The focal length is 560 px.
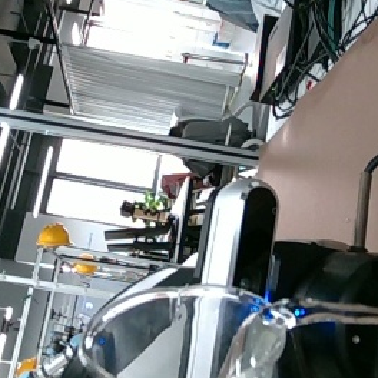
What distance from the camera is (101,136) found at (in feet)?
4.765

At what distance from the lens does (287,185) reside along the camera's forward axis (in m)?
1.114

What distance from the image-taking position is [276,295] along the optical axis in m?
0.325

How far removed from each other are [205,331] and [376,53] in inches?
26.62

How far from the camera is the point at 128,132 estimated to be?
146.4 cm

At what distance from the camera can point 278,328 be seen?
0.491 feet

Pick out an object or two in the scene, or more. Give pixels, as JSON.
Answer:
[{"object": "tilted glass cup", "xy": [182, 361]}]

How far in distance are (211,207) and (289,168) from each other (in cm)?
83.5

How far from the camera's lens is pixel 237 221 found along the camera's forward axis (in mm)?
294

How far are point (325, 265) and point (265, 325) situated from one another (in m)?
0.176

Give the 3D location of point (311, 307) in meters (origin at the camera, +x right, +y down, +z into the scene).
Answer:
(0.067, 0.064, 0.304)

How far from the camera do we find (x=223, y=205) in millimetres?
301

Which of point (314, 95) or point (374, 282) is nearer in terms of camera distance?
point (374, 282)

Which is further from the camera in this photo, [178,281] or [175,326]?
[178,281]

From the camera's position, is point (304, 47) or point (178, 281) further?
point (304, 47)

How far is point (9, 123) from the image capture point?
141.8 cm

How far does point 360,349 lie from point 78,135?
1.244 meters

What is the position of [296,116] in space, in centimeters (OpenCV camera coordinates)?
(22.3, -15.0, 112.7)
